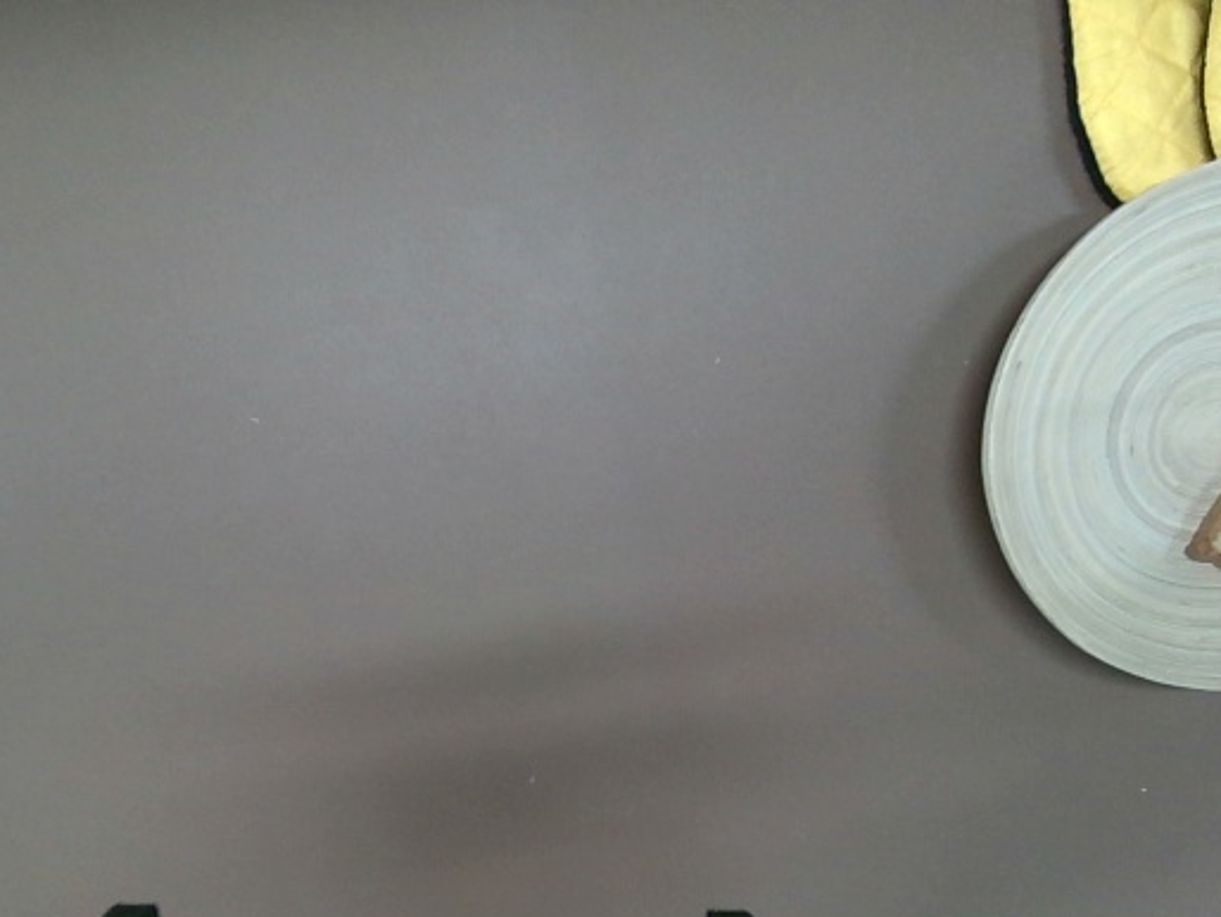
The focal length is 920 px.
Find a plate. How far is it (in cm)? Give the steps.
Pixel: (1117, 402)
Edges: (1115, 212), (1115, 666)
Span in the image = 666 - 212 = 454 px
Actual span ≈ 25.6 cm
Distance = focal length · actual span / span in the image = 920 · 25.6 / 454 = 51.9 cm
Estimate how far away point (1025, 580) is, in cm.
53.2
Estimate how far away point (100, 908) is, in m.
0.60
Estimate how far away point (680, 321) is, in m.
0.54
